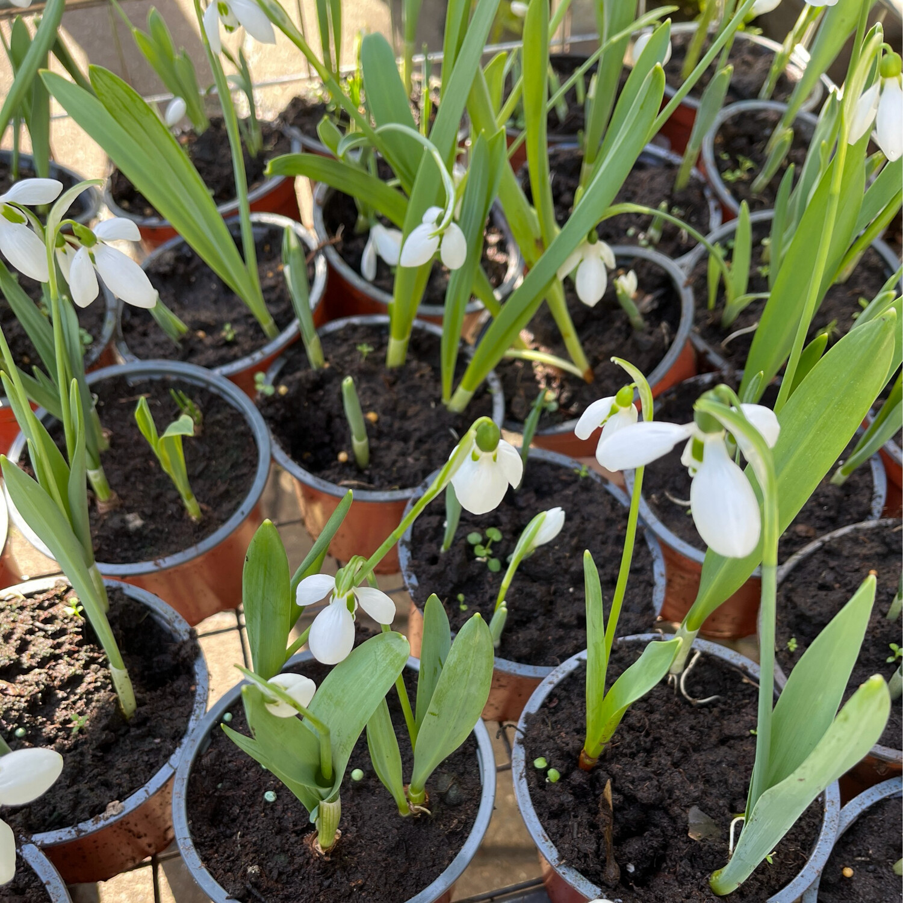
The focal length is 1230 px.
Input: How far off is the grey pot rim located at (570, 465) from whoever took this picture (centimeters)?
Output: 47.5
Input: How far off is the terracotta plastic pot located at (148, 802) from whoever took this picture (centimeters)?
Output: 38.6
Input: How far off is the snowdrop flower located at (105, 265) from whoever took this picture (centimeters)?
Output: 34.0
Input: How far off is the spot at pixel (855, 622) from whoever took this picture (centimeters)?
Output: 29.6
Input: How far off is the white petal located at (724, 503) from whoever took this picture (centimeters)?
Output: 26.0
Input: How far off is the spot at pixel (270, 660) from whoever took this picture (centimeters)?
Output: 34.9
